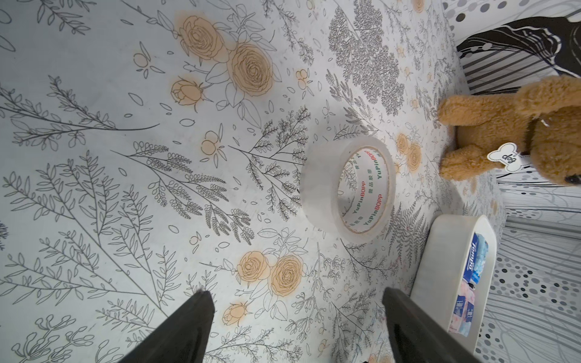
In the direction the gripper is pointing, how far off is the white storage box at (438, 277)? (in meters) 0.164 meters.
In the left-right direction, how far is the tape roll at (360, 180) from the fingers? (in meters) 0.081 meters right.
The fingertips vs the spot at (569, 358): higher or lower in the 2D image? Higher.
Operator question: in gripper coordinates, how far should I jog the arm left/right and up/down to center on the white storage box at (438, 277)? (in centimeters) 23.0 centimeters right, 18.5 centimeters down.
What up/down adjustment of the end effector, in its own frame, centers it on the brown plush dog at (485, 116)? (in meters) 0.028 meters up.
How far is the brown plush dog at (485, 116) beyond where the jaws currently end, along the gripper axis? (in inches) 10.9 inches.
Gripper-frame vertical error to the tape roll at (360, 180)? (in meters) 0.024 meters down.
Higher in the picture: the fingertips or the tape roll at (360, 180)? The tape roll at (360, 180).
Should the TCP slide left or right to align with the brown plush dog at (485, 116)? Right.
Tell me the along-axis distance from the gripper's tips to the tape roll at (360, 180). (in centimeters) 16.3 centimeters.
